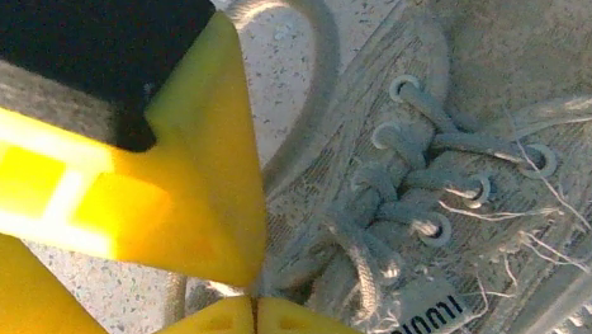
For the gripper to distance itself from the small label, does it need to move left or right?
left
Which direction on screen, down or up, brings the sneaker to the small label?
down
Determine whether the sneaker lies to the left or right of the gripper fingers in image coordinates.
right
